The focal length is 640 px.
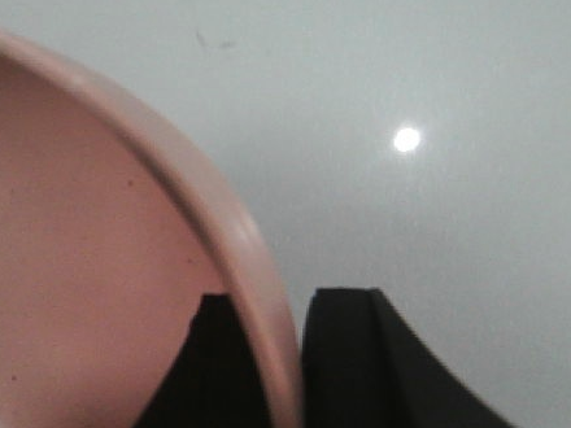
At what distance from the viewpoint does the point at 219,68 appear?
1.215ft

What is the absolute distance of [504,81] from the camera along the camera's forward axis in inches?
11.86

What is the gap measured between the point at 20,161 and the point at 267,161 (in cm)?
19.5

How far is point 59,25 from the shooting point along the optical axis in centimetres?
44.2

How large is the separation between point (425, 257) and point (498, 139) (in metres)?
0.065

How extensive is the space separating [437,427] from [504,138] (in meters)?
0.232

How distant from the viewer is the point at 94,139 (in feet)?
0.436

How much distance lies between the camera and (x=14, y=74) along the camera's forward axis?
0.119m

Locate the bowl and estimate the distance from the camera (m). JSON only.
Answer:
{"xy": [24, 261], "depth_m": 0.154}

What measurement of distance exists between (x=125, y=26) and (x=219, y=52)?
83mm

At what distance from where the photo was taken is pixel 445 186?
0.288 metres

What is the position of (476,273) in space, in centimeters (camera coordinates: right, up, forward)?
(7.8, -2.4, 26.5)

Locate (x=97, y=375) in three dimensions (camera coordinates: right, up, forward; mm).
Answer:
(-45, -39, 158)

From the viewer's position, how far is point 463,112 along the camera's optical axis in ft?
0.988

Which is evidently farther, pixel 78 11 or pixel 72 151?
pixel 78 11

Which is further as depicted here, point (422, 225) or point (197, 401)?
point (422, 225)

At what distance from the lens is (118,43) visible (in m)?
0.412
